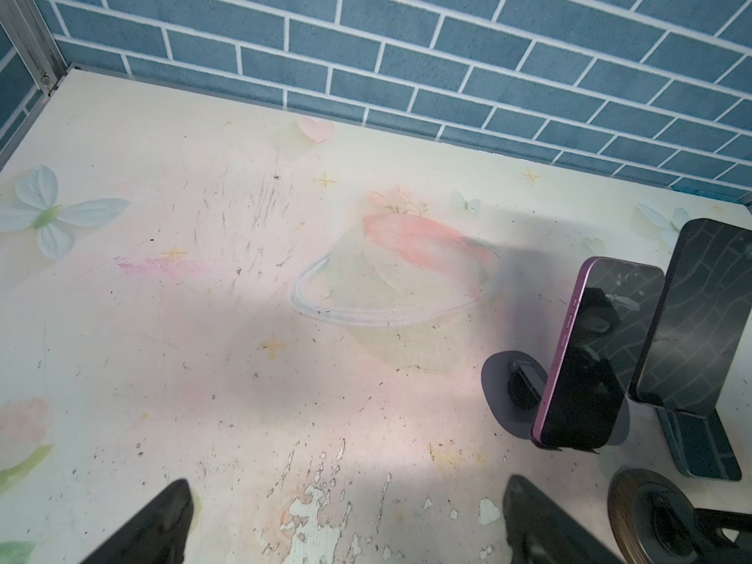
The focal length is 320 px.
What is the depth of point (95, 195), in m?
0.339
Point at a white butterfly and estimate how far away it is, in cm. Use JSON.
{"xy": [36, 212], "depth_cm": 31.8}
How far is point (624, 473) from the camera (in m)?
0.302
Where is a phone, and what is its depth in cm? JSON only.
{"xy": [613, 304], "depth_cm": 24.1}
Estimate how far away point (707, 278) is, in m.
0.252
